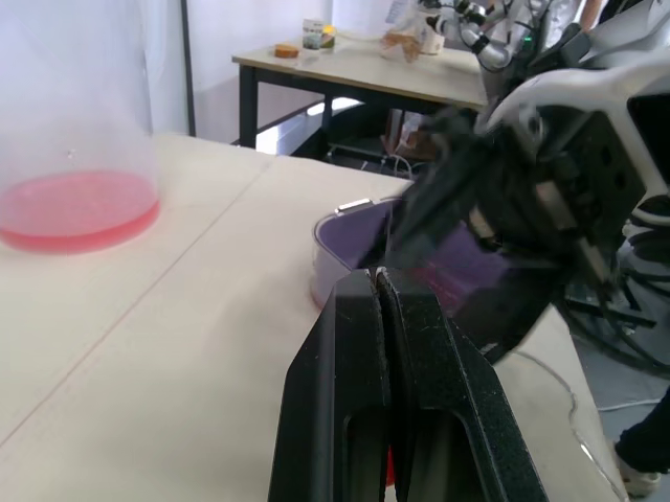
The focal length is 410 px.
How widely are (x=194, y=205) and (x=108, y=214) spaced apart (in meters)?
0.111

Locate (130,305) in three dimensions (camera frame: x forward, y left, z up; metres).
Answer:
(0.350, 0.175, -0.043)

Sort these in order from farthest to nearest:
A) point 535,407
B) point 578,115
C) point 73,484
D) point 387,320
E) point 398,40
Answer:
1. point 398,40
2. point 535,407
3. point 73,484
4. point 578,115
5. point 387,320

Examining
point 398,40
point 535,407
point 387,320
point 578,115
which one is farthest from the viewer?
point 398,40

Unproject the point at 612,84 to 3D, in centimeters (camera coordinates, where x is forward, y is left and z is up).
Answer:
(11.8, -8.1, 5.0)

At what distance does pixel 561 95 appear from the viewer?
0.424ft

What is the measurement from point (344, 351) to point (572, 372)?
365mm

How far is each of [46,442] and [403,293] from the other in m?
0.276

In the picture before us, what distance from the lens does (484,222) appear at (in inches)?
6.07

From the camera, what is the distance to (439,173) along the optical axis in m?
0.145

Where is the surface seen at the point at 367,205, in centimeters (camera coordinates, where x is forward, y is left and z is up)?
(38.0, -3.0, 4.6)

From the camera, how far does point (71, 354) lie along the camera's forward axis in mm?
302

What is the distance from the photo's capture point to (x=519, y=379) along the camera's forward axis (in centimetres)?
33.8

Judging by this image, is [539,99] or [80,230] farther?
[80,230]

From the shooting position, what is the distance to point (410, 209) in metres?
0.144

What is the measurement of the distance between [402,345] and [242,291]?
33.1cm

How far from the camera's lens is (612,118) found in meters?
0.121

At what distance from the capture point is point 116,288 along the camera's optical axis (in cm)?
36.7

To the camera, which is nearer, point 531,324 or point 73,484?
point 531,324

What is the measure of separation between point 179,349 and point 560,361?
32.4cm

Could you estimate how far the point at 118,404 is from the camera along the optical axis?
273 mm

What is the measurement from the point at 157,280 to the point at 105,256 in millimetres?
70

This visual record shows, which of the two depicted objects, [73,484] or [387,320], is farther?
[73,484]
